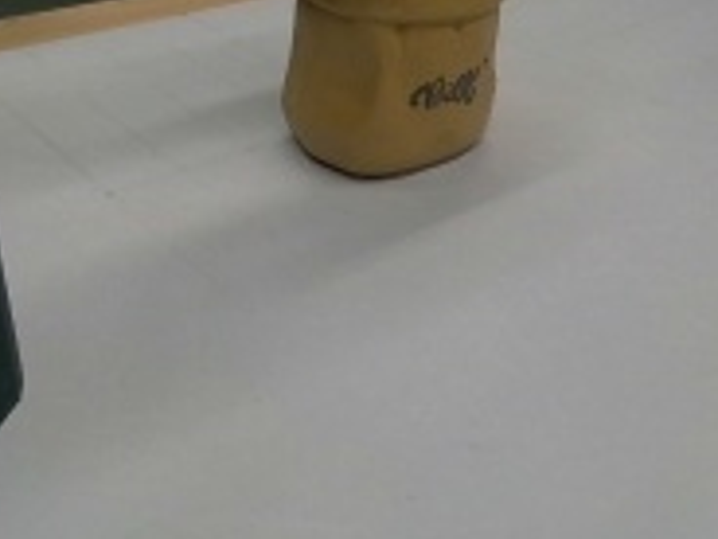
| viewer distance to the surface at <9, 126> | 348 millimetres |
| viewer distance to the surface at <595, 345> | 247 millimetres |
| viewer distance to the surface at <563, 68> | 424 millimetres |
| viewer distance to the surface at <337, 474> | 204 millimetres |
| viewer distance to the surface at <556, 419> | 222 millimetres |
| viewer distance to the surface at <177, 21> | 455 millimetres |
